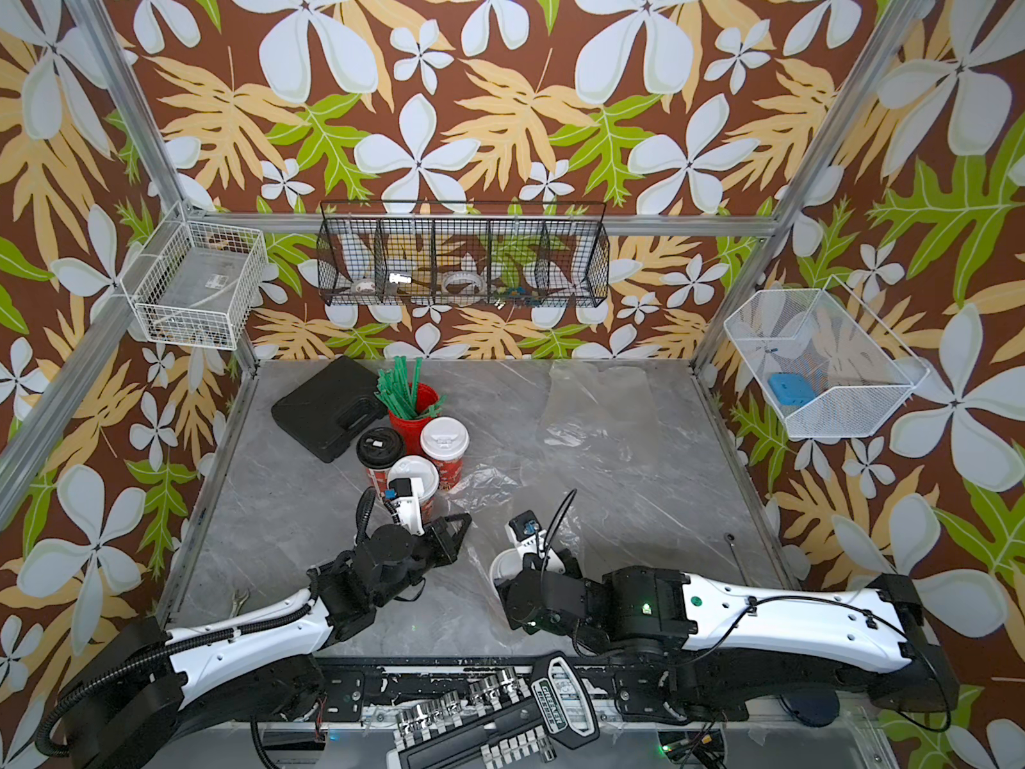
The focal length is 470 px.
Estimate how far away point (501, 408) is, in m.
1.129
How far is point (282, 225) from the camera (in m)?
0.924
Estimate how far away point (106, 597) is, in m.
0.741
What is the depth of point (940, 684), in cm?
38.8
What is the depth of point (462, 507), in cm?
77.1
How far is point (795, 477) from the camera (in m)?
0.918
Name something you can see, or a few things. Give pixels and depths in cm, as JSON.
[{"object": "black plastic case", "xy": [323, 413], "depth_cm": 106.0}, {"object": "blue object in basket", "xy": [791, 387], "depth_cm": 82.2}, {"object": "black wire basket", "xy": [404, 252], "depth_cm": 101.1}, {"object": "black mounting rail", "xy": [371, 689], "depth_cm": 76.1}, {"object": "steel wrench", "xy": [238, 603], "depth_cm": 86.8}, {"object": "red straw holder cup", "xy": [425, 396], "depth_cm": 99.3}]
